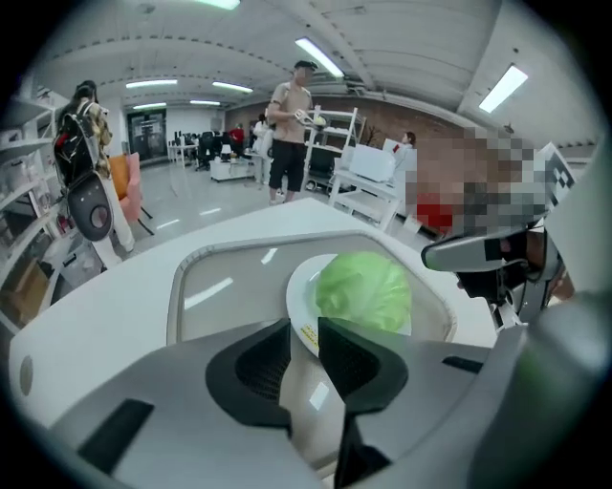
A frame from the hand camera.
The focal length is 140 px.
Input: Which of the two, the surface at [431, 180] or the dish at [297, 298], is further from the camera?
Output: The surface at [431, 180].
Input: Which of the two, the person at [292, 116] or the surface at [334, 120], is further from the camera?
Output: The surface at [334, 120].
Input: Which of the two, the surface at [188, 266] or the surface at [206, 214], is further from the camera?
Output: The surface at [206, 214].
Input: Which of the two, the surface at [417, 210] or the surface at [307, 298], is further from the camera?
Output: The surface at [417, 210].
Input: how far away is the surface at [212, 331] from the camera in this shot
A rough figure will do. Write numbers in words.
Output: Eleven centimetres.
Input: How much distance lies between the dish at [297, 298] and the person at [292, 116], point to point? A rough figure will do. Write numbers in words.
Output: One hundred seventy-two centimetres.
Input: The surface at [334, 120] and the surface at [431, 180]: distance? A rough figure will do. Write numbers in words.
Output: Two hundred eighty-one centimetres.
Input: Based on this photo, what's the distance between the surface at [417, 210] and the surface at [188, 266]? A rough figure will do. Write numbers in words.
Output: Three hundred fifty centimetres.
